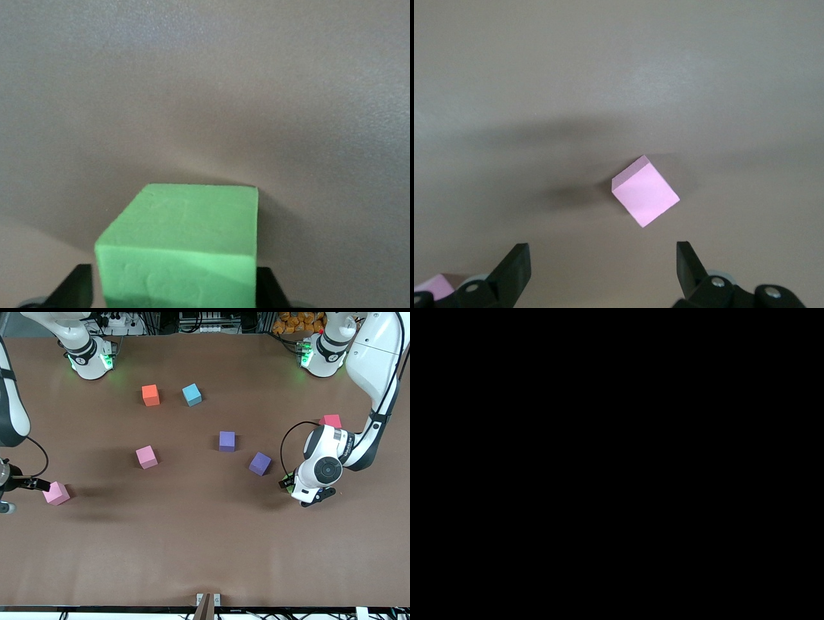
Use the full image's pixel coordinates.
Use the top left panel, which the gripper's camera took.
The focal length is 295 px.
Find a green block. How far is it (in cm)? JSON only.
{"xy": [182, 266], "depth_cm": 10.4}
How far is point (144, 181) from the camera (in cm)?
16.0
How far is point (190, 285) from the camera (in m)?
0.106
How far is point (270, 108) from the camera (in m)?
0.137
